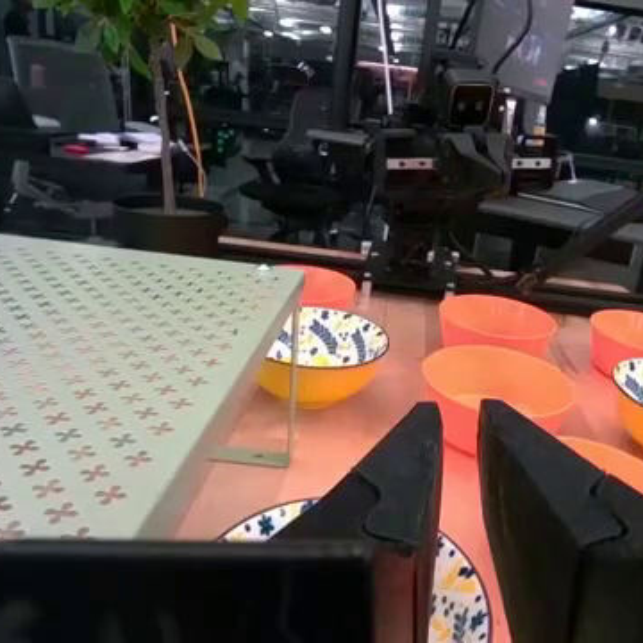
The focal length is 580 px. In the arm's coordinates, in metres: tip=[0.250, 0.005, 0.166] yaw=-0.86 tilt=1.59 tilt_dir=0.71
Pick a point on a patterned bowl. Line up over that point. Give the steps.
Patterned bowl: pixel (461, 609)
Where the gripper would land: (428, 604)
Offset right in the image: about 0.029 m
Offset up in the image: about 0.086 m
Image right, in the arm's axes = (cos(yaw), sin(yaw)) = (cos(-0.86), sin(-0.86)) = (0.652, -0.758)
Image up, in the arm's axes = (-sin(yaw), cos(yaw)) = (0.758, 0.652)
Move = offset right * image right + offset up * image up = 0.029 * (0.652, -0.758) + 0.086 * (0.758, 0.652) = (0.084, 0.034) m
New position = tip + move = (0.250, 0.005) + (0.084, 0.034) = (0.334, 0.039) m
Length of the move = sqrt(0.084^2 + 0.034^2) = 0.091 m
Lined up to begin with (within 0.02 m)? 0.091 >= 0.02, so no
